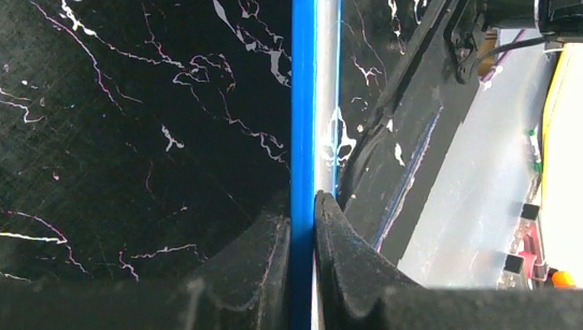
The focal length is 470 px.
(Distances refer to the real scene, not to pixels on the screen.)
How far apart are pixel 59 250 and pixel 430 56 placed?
1.176ft

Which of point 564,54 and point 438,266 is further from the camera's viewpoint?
point 564,54

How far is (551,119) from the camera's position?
810 millimetres

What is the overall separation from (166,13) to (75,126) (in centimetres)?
6.4

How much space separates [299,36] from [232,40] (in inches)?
5.66

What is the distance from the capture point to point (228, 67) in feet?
0.79

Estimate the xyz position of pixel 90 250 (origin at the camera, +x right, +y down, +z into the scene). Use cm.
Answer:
(-8.4, 3.6, 20.0)

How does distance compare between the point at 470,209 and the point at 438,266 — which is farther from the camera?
the point at 470,209

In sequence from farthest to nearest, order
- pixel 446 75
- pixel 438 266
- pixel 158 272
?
pixel 438 266
pixel 446 75
pixel 158 272

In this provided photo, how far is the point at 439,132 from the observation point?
470 millimetres

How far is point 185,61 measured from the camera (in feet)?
0.72

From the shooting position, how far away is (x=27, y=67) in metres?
0.17

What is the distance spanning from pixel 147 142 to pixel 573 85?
90.0 cm

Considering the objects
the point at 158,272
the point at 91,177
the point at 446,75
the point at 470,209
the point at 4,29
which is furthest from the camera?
the point at 470,209

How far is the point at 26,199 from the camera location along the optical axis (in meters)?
0.18

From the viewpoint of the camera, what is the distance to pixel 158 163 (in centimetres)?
21.9

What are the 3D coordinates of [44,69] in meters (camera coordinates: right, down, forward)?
(-0.091, -0.036, 0.173)

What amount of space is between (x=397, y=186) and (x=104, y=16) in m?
0.30

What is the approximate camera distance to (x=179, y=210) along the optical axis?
232 millimetres

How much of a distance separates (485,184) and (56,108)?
1.891 ft

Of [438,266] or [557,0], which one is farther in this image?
[438,266]

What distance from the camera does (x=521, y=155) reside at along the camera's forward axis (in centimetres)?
76.9

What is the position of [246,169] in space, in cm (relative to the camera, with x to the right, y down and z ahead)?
(-2.5, 0.2, 26.5)
